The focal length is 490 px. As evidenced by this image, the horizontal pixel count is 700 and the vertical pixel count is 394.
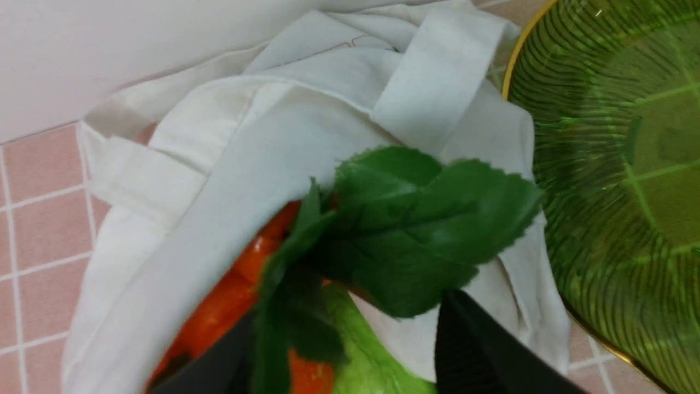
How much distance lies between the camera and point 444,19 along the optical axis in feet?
0.530

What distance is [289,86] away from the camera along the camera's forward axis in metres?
0.172

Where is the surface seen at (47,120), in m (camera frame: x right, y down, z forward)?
(-0.174, -0.047, 0.283)

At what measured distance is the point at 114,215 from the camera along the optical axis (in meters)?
0.223

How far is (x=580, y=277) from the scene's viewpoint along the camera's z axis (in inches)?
9.13

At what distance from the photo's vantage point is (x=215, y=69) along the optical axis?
265 mm

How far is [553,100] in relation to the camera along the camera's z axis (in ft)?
0.839

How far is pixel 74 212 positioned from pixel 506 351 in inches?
10.45

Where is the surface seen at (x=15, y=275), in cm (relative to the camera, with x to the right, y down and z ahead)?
(-18.6, 4.0, 27.3)

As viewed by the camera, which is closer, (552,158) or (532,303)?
(532,303)

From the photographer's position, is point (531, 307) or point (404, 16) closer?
point (531, 307)

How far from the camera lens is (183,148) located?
210 millimetres

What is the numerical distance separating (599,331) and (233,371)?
0.187 m

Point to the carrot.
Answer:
[241, 295]

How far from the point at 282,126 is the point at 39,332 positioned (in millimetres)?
205

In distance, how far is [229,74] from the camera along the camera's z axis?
26.6cm

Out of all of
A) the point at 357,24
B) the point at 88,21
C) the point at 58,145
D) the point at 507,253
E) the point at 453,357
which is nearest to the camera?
the point at 453,357

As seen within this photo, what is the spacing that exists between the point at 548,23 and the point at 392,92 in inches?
5.45

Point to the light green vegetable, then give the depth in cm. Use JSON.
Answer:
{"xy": [371, 361], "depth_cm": 18.9}
